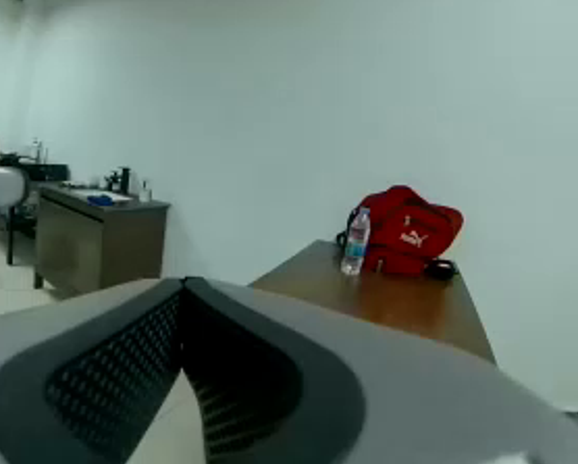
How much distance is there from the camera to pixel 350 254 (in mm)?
1094

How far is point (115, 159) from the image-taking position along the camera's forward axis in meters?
1.843

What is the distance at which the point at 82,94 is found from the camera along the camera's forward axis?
1896mm

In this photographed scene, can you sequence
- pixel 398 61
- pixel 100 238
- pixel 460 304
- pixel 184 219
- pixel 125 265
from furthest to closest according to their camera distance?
pixel 184 219 → pixel 125 265 → pixel 100 238 → pixel 398 61 → pixel 460 304

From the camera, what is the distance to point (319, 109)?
137.7cm

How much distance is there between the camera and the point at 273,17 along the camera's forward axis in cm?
134.9

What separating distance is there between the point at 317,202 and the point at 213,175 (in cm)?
56.6

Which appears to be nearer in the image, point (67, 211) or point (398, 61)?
point (398, 61)

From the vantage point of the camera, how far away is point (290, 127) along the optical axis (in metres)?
1.436

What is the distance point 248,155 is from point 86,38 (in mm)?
1821

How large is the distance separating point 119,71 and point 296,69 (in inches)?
51.14

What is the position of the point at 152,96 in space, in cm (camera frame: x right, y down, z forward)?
(-81.5, -81.1, 166.8)

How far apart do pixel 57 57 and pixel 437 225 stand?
3062 mm

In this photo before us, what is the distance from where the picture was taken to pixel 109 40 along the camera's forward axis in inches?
68.30

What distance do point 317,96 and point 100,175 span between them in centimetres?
157.1

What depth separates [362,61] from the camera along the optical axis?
127.4 centimetres

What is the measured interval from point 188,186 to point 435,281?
49.60 inches

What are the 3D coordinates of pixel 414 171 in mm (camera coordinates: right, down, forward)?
(516, -222, 1299)

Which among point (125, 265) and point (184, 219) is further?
point (184, 219)

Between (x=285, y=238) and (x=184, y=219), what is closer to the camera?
(x=285, y=238)

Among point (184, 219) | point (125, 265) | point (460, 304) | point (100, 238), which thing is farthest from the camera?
point (184, 219)

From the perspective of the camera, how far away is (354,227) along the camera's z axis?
108.8cm

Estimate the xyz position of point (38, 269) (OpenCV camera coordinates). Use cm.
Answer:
(-156.6, 35.1, 167.0)
